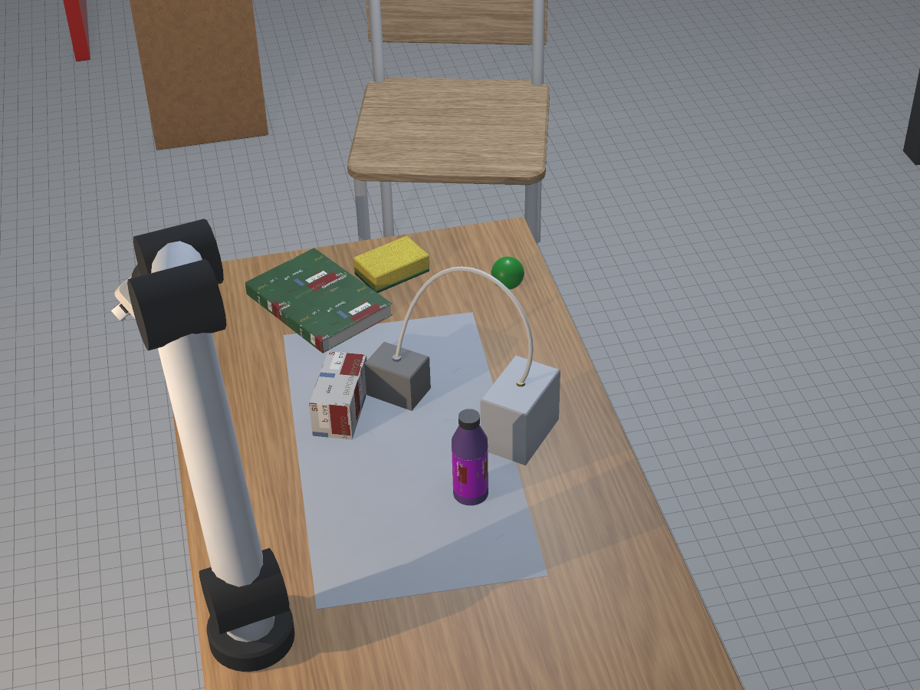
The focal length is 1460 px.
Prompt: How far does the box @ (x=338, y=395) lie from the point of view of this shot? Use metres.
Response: Roughly 2.20 metres.

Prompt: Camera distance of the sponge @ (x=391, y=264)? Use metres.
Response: Roughly 2.50 metres.

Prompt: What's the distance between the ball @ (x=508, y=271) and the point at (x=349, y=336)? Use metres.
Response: Roughly 0.29 metres.

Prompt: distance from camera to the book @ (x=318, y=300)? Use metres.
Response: Roughly 2.45 metres.

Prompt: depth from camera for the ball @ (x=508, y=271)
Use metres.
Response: Roughly 2.46 metres.

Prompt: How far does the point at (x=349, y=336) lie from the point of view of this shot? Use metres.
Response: Roughly 2.41 metres.

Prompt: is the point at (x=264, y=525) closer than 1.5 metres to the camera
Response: Nope.

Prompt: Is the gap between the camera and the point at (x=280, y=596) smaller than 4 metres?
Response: Yep.

